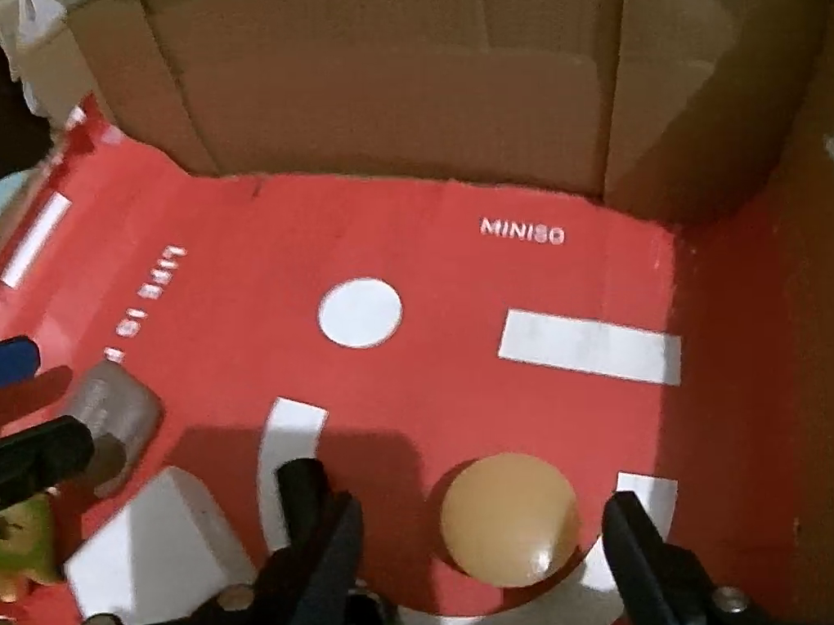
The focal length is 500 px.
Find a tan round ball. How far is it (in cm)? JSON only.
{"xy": [510, 520], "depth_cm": 13.0}
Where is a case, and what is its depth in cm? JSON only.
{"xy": [112, 417], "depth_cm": 14.8}
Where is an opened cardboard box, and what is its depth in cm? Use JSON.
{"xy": [396, 51], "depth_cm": 16.5}
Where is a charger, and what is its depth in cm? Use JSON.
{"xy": [153, 551], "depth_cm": 11.7}
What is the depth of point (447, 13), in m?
0.15
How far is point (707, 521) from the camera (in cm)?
13.6
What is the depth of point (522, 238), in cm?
20.1
